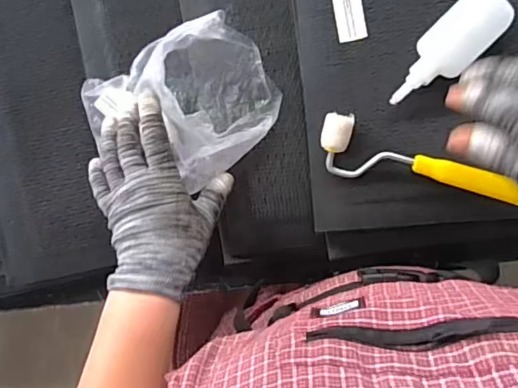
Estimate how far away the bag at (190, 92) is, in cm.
47.4
